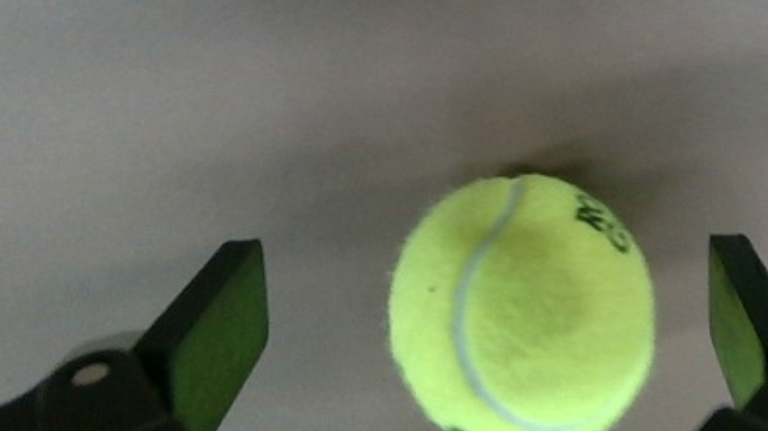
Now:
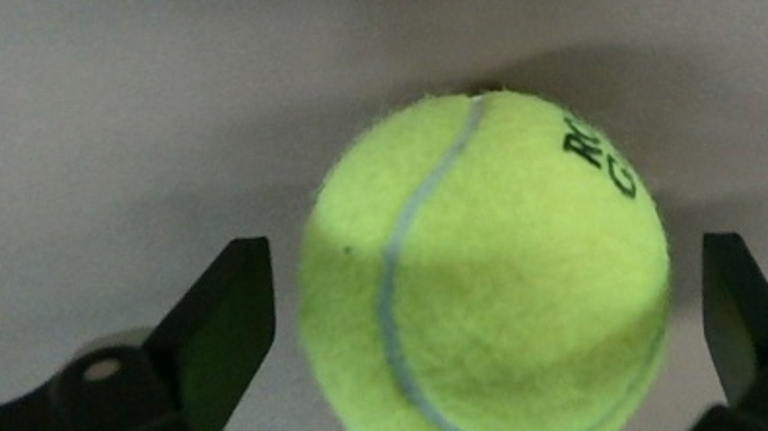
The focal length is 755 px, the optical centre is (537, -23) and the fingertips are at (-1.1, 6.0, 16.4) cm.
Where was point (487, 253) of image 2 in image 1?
[525, 291]
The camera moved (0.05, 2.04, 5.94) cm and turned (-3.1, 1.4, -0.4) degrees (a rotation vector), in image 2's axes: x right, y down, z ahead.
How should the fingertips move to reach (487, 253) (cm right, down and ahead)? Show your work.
Match in image 1: (525, 291)
Lens distortion: small, but there's too little parallax to triangulate reliably
Depth by eye ≈ 11.6 cm
Right of the camera = (x − centre x) × depth ÷ focal length = (487 − 537) × 11.6 ÷ 755 = -0.8 cm
Down from the camera = (y − centre y) × depth ÷ focal length = (253 − (-23)) × 11.6 ÷ 755 = 4.2 cm
From the fingertips = (right, down, depth) − fingertips = (-0.8, 4.2, 11.6) − (-1.1, 6.0, 16.4) = (0.3, -1.8, -4.8) cm
Between the fingers? no
